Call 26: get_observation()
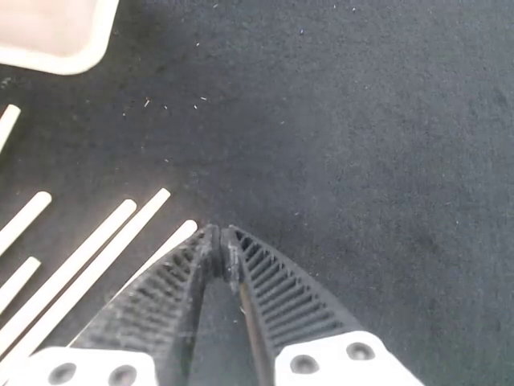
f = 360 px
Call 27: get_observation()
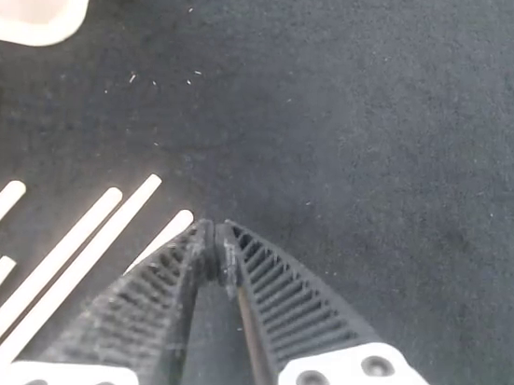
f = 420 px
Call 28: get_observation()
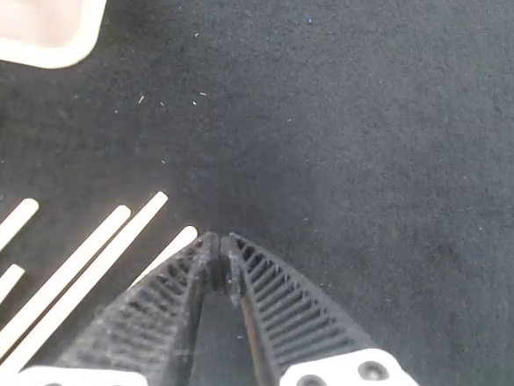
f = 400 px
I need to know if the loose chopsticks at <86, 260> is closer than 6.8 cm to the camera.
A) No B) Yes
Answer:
A) No
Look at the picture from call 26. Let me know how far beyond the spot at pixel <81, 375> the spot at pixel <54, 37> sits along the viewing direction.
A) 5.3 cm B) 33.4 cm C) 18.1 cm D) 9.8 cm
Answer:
D) 9.8 cm
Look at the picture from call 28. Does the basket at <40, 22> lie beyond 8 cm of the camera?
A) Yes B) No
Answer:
A) Yes
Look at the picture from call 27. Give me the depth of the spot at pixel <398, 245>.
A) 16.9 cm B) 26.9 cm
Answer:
A) 16.9 cm
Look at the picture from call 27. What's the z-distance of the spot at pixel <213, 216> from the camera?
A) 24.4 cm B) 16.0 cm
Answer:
B) 16.0 cm
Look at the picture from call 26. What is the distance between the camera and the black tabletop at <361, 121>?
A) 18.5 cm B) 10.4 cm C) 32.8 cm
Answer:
A) 18.5 cm
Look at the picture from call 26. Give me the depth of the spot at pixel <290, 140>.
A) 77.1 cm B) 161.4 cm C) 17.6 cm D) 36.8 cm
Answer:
C) 17.6 cm
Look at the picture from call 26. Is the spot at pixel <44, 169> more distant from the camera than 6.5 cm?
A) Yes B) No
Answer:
A) Yes
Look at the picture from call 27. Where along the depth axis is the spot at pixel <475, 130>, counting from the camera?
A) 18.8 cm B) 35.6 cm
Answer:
A) 18.8 cm
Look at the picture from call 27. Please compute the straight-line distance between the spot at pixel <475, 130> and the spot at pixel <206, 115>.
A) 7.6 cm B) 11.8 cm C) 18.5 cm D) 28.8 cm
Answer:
B) 11.8 cm
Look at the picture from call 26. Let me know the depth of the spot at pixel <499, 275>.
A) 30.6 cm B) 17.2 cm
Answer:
B) 17.2 cm
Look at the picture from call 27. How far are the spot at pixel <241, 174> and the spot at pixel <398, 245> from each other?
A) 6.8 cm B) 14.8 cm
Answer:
A) 6.8 cm
